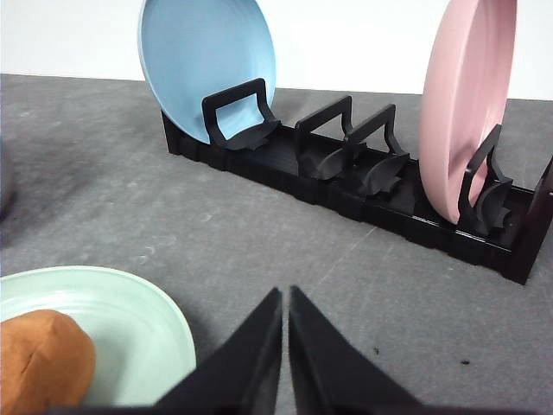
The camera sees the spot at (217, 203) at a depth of 0.392 m.
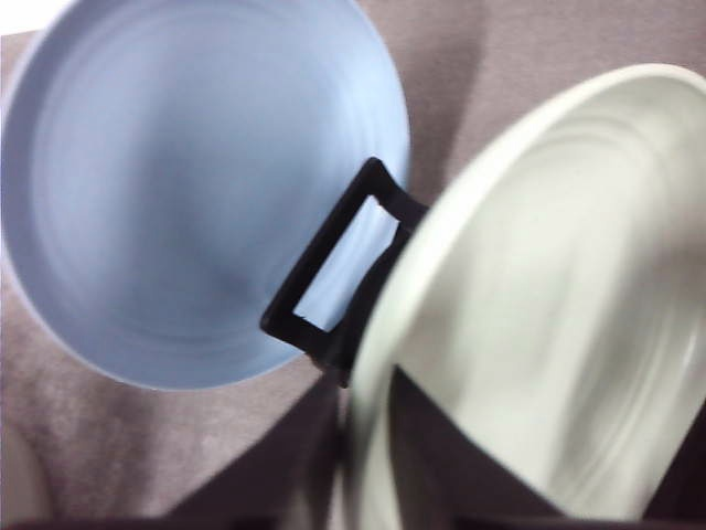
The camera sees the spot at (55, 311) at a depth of 0.199 m.
